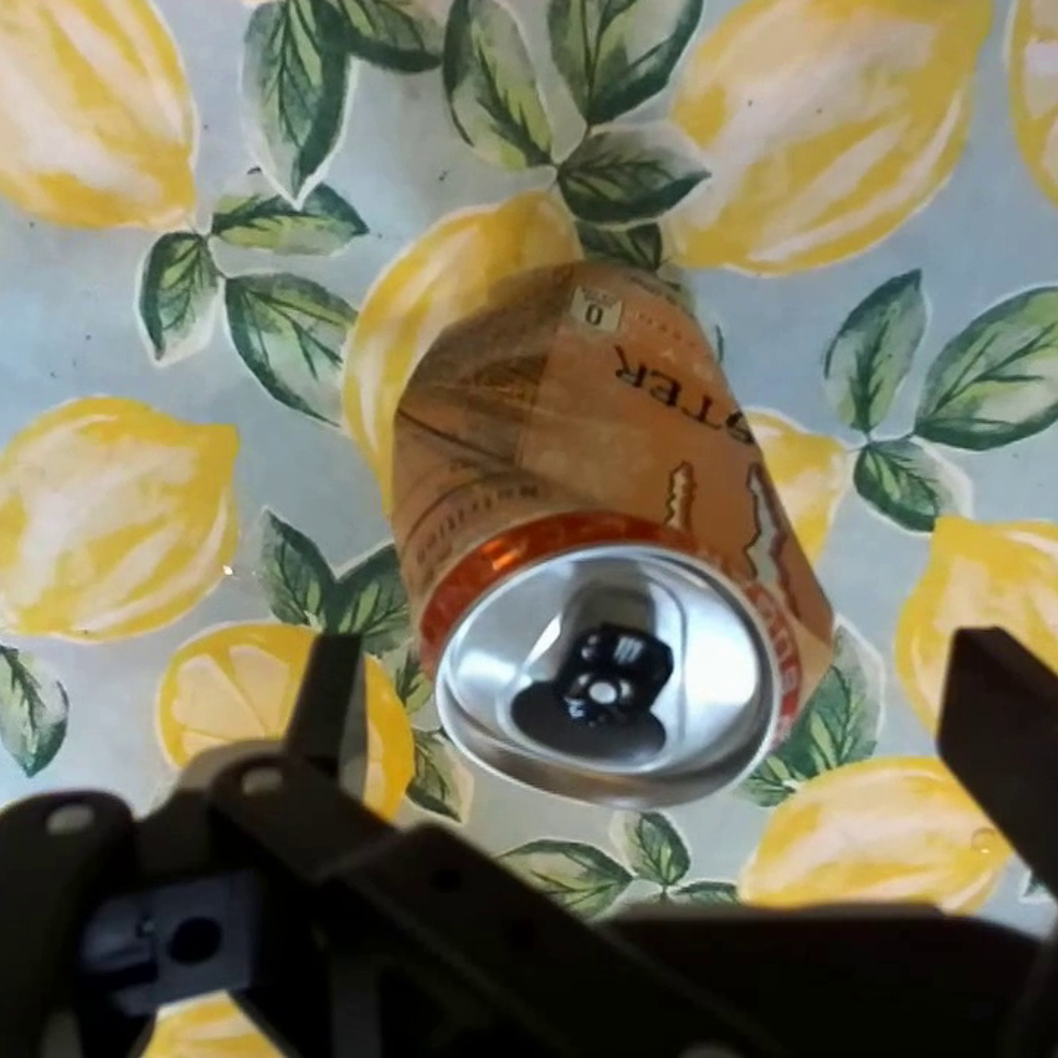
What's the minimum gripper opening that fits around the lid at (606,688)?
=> 5.0 centimetres.
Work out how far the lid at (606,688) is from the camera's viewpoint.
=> 16.3 centimetres.
